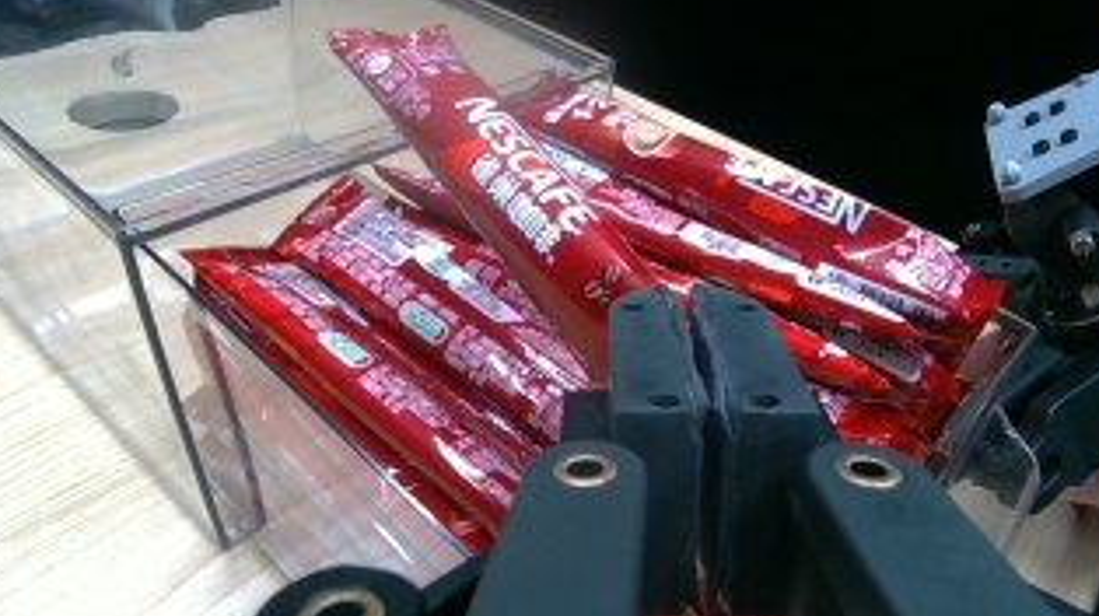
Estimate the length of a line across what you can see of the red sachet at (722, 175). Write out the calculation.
True size ≈ 12.9 cm
Opposite edges: (573, 95), (986, 317)
Apparent size = sqrt((986 - 573)^2 + (317 - 95)^2) = 469 px
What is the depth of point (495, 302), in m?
0.170
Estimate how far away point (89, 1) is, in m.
0.273
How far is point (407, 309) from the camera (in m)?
0.166
